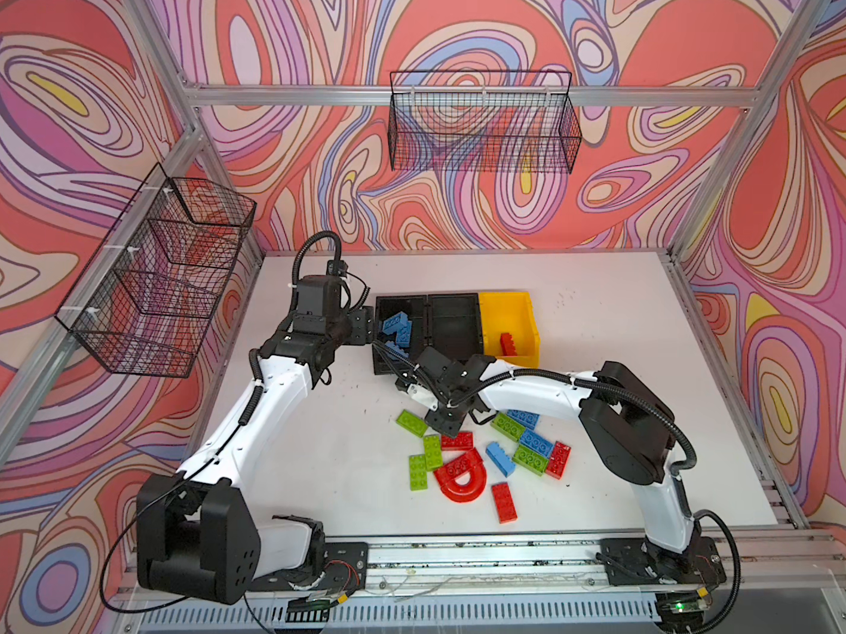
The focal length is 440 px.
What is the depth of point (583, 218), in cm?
121.0
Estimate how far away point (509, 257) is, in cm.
128.6
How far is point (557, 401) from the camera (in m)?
0.557
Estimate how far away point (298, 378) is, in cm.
54.5
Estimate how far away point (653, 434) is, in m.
0.527
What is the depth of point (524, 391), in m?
0.597
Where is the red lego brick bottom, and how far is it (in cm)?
(506, 513), 79.7 cm
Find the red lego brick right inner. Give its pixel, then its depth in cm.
(559, 453), 86.2 cm
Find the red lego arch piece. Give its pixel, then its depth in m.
(471, 461), 0.848 m
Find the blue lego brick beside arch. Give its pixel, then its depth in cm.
(500, 458), 84.6 cm
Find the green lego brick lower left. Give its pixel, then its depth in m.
(418, 461), 0.857 m
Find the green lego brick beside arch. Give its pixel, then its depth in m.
(433, 443), 0.868 m
